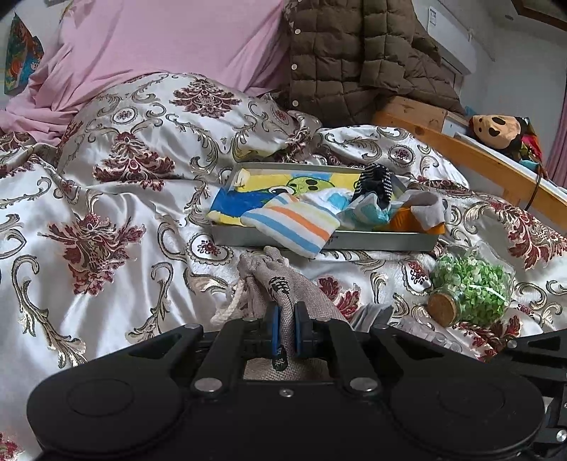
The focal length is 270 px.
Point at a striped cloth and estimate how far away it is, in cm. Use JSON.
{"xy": [294, 223], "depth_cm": 34.7}
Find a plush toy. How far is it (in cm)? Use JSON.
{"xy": [496, 131], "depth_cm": 53.4}
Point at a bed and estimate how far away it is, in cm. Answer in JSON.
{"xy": [117, 219], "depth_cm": 33.9}
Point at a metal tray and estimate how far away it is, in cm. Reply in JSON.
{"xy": [372, 241], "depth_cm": 37.7}
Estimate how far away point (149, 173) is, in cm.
43.0
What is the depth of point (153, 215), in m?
0.329
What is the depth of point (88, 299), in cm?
20.6
